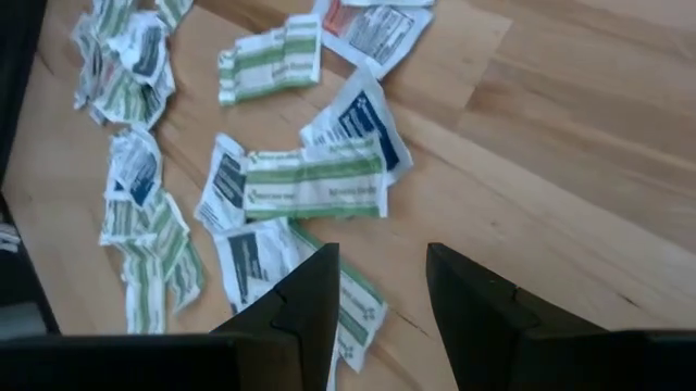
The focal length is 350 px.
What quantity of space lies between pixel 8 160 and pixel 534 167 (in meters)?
0.595

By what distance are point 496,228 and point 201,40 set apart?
0.212 m

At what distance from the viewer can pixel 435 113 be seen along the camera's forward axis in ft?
0.451

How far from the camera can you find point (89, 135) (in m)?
0.311

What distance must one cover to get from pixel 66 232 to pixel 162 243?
174mm

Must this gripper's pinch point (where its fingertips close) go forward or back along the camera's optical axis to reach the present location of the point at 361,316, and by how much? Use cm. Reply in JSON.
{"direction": "forward", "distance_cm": 3.7}

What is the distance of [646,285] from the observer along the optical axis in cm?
10.0

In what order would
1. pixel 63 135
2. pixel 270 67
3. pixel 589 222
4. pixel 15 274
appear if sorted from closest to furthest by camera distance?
pixel 589 222 < pixel 270 67 < pixel 63 135 < pixel 15 274

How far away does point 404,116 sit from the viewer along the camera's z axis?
0.144 m

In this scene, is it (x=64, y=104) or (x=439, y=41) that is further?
(x=64, y=104)

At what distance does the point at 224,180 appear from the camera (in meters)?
0.202

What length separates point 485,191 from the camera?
12.6 centimetres

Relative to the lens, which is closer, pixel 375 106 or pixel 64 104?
pixel 375 106

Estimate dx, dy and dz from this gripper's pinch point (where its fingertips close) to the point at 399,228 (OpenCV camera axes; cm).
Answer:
(0.8, -0.5, 3.4)

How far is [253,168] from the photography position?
186 millimetres

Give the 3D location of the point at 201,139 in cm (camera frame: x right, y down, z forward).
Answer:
(-9.6, -3.5, 21.9)

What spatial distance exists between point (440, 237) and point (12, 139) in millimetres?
554

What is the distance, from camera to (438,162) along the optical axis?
13.6 cm

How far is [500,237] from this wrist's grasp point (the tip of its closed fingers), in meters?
0.042

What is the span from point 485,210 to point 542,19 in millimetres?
68

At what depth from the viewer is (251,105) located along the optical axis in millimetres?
195

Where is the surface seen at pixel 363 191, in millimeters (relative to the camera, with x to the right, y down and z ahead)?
(4, -1, 148)

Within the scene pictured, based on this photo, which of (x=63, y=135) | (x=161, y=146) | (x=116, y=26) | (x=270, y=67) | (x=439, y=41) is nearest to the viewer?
(x=439, y=41)

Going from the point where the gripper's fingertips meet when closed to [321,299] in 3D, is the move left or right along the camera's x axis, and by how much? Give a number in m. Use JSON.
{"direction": "left", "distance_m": 0.018}

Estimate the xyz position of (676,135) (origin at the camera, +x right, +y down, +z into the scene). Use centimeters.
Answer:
(9.1, -1.7, 9.8)

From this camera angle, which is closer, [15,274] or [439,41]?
[439,41]

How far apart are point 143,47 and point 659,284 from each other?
0.316m
